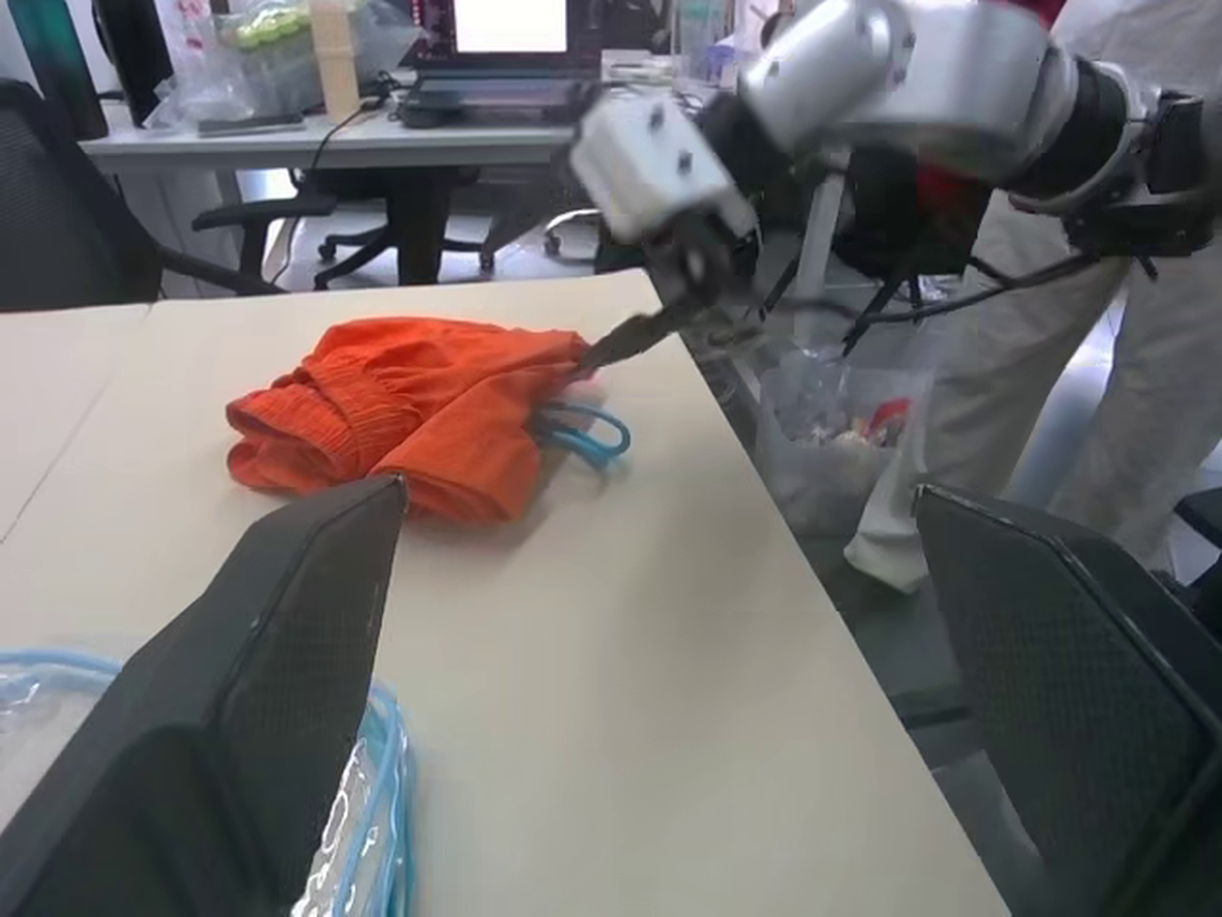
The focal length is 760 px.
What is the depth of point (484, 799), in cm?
27.0
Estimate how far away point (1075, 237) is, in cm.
36.9
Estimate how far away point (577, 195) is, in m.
0.316
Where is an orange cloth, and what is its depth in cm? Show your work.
Location: (430, 400)
Edge pixels: (238, 400), (523, 428)
Apparent size = √((523 - 238)² + (428 - 400)²) = 286 px
Physical size ≈ 15.6 cm
Depth = focal length × physical size / apparent size = 760 × 15.6 / 286 = 41.5 cm
